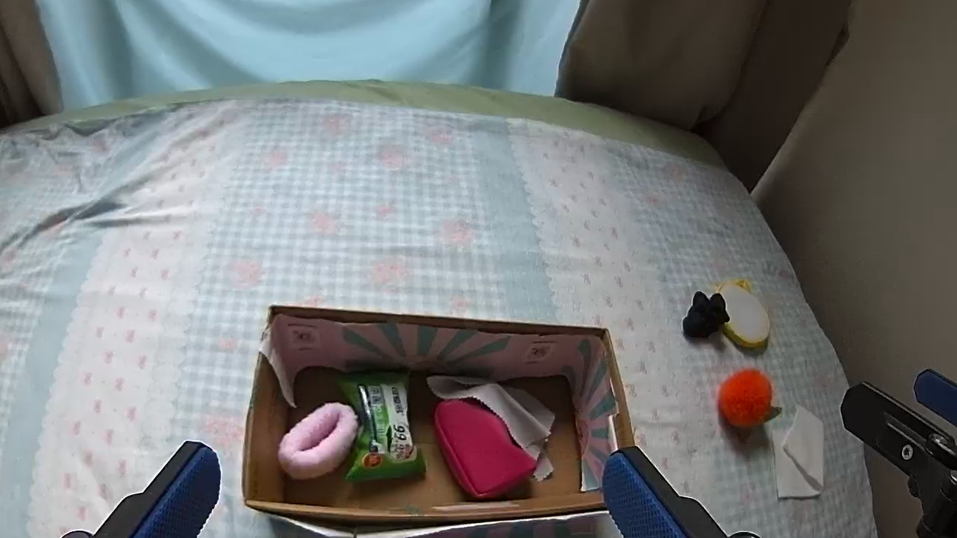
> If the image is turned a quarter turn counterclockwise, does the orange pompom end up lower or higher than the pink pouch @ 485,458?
higher
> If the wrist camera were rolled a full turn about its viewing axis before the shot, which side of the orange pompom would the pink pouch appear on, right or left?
left
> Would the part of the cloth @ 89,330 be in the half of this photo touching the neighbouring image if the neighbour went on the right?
no
